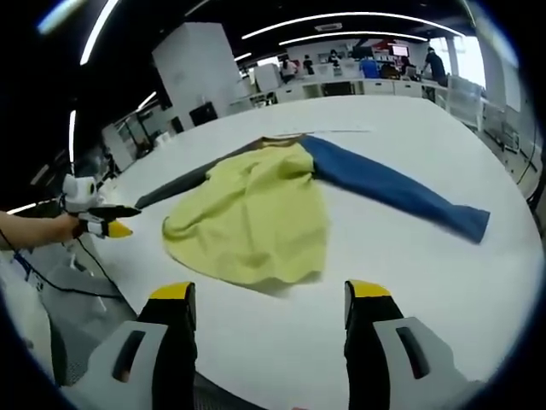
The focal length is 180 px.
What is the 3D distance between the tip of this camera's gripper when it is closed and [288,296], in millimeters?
59

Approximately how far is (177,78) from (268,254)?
11.702ft

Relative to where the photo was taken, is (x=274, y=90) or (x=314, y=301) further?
(x=274, y=90)

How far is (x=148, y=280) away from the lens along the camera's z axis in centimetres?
23.6

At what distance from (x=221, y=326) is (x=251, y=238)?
116 millimetres

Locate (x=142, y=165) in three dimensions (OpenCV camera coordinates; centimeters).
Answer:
(-92.0, -29.0, 104.5)

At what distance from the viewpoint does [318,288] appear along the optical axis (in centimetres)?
16.8

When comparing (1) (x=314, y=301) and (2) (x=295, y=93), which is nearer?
(1) (x=314, y=301)

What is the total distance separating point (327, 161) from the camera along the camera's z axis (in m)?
0.317

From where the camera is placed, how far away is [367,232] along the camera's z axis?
0.198m

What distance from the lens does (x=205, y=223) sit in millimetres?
287

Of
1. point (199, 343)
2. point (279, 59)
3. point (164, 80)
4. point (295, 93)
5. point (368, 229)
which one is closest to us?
point (199, 343)

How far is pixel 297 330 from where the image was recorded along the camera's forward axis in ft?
0.461

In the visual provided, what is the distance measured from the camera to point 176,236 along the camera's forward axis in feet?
0.953

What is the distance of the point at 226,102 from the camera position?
2.699 metres

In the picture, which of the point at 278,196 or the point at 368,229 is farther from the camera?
the point at 278,196

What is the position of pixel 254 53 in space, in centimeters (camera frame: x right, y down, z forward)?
(-47.1, -476.8, 416.9)

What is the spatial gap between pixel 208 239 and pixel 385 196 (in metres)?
0.269

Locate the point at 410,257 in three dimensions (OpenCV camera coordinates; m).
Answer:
(0.158, 0.058, 0.151)

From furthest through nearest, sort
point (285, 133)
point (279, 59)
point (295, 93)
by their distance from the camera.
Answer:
point (279, 59)
point (295, 93)
point (285, 133)

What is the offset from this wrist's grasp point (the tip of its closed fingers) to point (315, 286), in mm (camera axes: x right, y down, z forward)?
(36, 29, 44)

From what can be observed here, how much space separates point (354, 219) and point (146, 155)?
1720mm

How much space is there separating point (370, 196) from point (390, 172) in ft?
0.243

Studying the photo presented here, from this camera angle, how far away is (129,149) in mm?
4398

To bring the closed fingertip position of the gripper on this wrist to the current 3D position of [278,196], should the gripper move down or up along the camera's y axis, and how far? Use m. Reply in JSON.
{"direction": "up", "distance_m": 0.069}

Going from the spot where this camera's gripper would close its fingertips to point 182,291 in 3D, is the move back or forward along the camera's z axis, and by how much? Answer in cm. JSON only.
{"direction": "back", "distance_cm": 4.0}

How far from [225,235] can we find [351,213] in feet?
0.598
